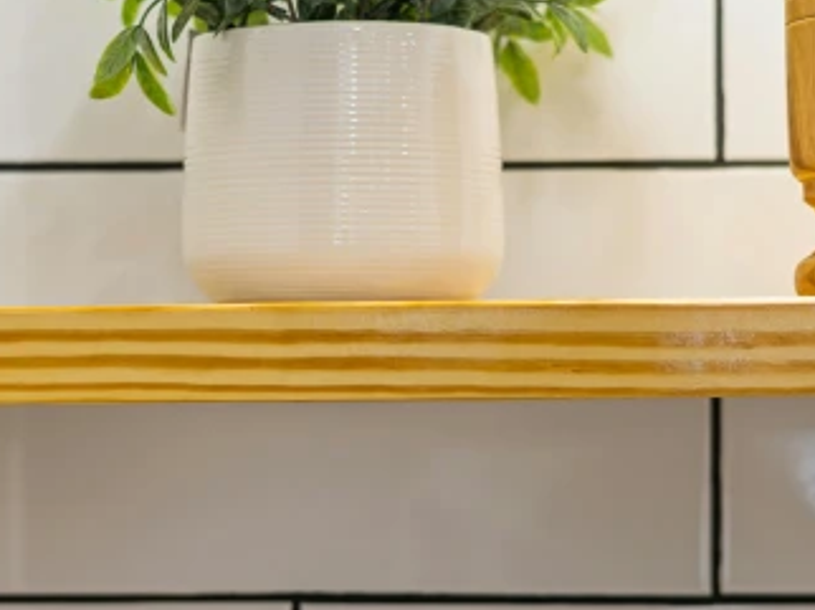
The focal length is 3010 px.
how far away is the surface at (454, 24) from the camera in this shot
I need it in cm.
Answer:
about 104.8 centimeters
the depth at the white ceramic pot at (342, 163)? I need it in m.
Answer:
about 1.001 meters
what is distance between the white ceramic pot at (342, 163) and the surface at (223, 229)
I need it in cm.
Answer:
about 4.7 centimeters
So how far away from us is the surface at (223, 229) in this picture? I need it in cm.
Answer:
about 101.2 centimeters
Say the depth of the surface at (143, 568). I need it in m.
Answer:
about 1.140 meters
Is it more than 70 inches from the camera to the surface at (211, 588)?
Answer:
no
